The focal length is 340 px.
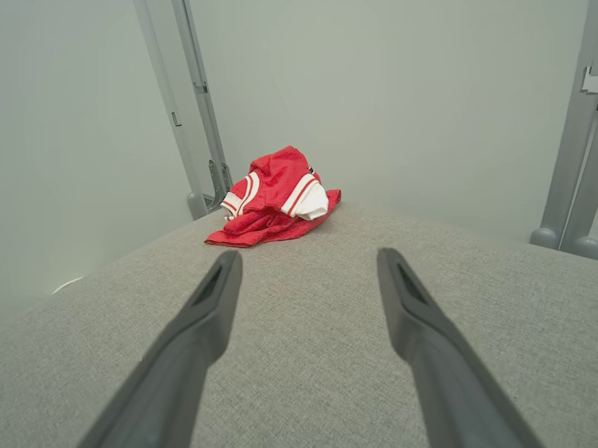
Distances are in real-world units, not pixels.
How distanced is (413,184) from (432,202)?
5.6 centimetres

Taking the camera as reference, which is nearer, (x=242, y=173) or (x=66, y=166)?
(x=66, y=166)

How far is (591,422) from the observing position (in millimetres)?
183

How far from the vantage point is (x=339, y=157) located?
0.86m

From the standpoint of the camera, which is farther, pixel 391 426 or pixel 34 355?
pixel 34 355

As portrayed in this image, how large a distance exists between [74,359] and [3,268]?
1.896ft

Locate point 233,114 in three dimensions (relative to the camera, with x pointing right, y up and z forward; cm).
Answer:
(-20.5, 34.3, 107.3)

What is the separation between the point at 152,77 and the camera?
0.81m

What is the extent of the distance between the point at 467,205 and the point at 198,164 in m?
0.94

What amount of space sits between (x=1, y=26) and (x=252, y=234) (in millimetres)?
636

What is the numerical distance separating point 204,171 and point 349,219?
953 millimetres

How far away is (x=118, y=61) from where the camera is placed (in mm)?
744

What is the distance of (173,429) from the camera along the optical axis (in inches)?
2.34

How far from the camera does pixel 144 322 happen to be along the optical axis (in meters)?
0.32

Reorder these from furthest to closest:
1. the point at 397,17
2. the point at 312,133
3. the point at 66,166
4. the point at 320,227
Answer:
the point at 312,133 > the point at 66,166 > the point at 397,17 > the point at 320,227

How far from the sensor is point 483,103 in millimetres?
593

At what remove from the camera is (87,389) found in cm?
26.2

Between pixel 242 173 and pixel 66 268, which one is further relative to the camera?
pixel 242 173

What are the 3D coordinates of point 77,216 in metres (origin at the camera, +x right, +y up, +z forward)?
(-0.502, 0.018, 0.764)

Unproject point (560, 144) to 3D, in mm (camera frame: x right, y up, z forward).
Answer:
(416, 127, 539)

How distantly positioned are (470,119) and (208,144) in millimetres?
871

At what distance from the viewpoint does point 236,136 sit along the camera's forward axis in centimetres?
111.2

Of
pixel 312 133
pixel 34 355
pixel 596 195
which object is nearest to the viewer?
pixel 34 355
